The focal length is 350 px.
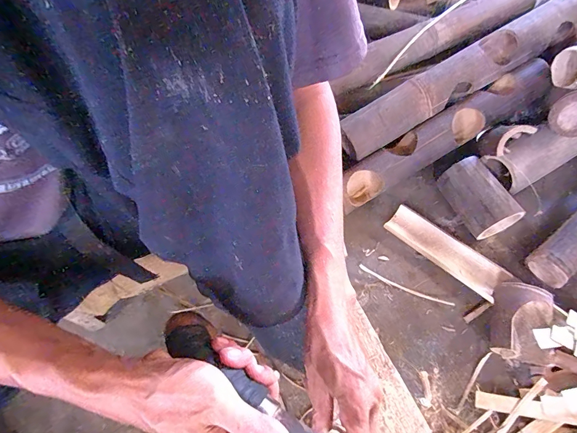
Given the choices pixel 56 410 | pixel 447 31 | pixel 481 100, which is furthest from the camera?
pixel 447 31

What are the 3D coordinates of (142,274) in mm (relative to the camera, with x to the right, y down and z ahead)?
(-168, 70, 434)

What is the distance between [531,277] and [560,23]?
46.7cm

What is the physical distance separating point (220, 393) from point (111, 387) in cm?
7.1

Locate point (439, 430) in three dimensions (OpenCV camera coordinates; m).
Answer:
(0.210, 0.293, 0.442)

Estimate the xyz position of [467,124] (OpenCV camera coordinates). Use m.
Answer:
(0.355, -0.179, 0.643)

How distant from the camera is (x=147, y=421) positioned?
23.6 centimetres

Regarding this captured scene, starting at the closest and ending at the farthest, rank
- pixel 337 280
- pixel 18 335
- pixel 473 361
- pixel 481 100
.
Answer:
pixel 18 335 < pixel 337 280 < pixel 473 361 < pixel 481 100

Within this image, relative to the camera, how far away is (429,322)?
1.690ft

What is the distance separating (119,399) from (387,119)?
1.773 feet

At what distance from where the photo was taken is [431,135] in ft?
1.937

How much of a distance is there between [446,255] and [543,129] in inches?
11.38

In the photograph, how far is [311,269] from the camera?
0.332 meters

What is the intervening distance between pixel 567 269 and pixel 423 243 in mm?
212

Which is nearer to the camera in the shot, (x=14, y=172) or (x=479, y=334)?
(x=14, y=172)

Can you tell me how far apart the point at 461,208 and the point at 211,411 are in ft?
1.632

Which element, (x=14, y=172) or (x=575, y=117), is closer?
(x=14, y=172)

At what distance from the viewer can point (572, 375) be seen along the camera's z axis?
42.2 centimetres

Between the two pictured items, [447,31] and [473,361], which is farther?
[447,31]

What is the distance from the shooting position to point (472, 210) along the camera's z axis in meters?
0.541

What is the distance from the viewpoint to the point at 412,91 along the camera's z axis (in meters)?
0.604

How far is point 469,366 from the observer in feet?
1.549

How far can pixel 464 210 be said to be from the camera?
1.817 ft
